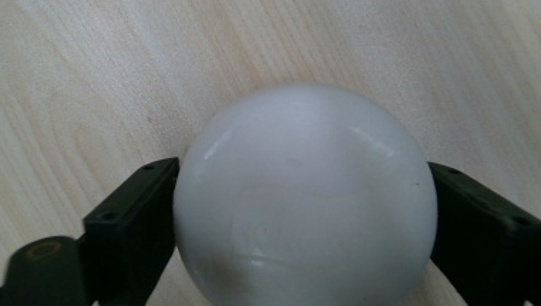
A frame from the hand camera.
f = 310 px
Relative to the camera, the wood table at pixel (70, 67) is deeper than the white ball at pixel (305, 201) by 3.4 centimeters.
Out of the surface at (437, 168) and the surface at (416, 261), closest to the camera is the surface at (416, 261).
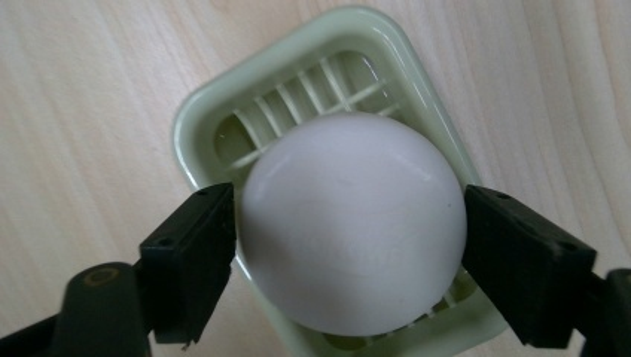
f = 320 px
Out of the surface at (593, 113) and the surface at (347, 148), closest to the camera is the surface at (347, 148).
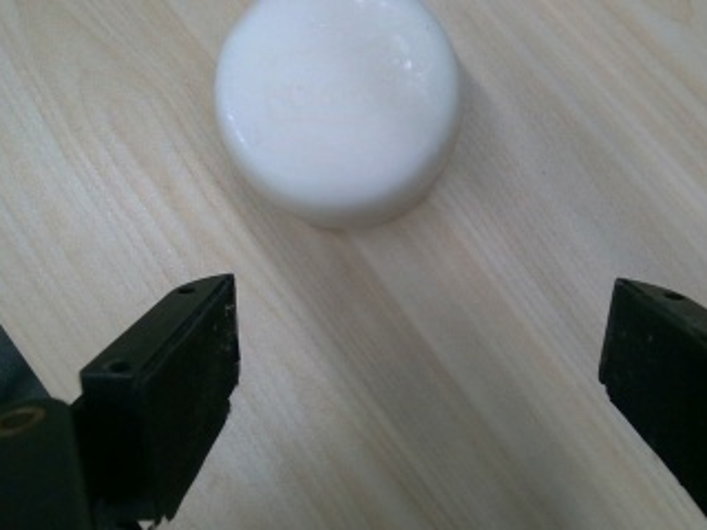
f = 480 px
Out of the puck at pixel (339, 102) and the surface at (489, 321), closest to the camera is the puck at pixel (339, 102).
